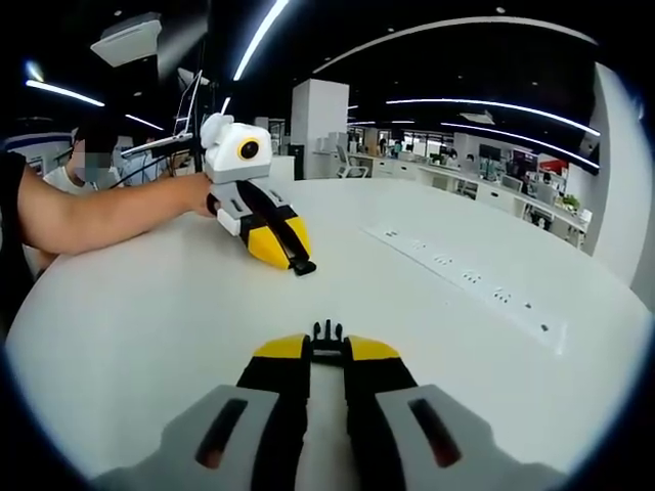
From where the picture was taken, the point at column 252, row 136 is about 8 inches away.
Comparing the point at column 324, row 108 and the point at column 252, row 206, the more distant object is the point at column 324, row 108.
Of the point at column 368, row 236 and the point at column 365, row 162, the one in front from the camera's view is the point at column 368, row 236.
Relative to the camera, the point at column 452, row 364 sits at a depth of 4 inches.
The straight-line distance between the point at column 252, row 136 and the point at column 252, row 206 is 3 inches.
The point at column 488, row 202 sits 58 inches from the camera.
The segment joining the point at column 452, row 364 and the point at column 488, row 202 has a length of 77 inches.
